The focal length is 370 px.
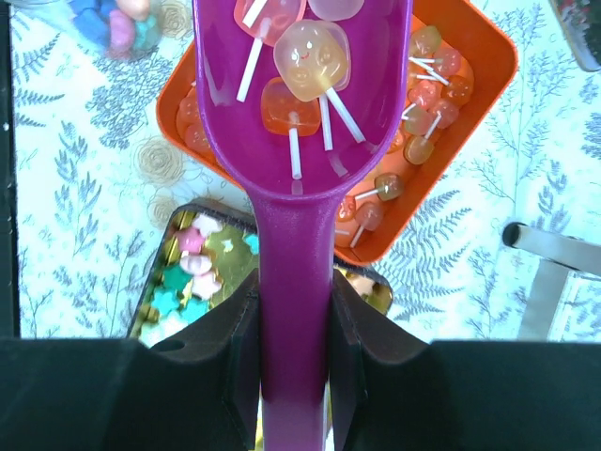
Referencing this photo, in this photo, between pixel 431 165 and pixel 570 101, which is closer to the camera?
pixel 431 165

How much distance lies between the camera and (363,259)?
0.881 feet

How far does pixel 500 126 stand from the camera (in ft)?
1.010

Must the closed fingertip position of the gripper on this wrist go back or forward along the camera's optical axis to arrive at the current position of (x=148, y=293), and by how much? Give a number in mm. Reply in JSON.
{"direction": "forward", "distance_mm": 128}

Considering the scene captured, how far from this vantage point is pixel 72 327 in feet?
1.019

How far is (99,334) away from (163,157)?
0.162 metres

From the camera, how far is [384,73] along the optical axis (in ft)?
0.350

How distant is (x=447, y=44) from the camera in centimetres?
28.9

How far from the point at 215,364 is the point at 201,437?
0.013m

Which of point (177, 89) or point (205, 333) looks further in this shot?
point (177, 89)

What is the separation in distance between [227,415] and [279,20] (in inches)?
4.30

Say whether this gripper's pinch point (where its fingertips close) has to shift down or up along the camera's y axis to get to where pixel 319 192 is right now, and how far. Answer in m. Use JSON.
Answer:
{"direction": "up", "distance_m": 0.029}

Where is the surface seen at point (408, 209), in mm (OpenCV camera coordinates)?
(78, -14, 267)

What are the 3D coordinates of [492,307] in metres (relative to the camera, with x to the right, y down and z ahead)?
(0.177, 0.072, 0.339)

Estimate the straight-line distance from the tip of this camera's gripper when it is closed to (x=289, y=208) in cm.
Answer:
5.3

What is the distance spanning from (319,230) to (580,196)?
0.331 meters

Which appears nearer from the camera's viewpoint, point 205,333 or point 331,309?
point 205,333

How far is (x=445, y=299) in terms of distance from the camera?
33.3cm

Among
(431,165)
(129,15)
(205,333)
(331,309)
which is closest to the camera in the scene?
(205,333)

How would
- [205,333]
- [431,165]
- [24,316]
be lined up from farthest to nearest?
[24,316], [431,165], [205,333]

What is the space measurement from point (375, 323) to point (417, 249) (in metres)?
0.248

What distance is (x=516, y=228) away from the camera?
320 mm

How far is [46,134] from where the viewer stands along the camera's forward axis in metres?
0.281

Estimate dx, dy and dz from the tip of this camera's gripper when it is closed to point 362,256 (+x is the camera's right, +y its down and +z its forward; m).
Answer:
(0.047, 0.001, 0.129)

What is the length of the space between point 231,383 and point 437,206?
288 millimetres

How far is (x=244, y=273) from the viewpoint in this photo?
0.308 meters

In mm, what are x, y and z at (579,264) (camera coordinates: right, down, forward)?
(193, 24, 252)
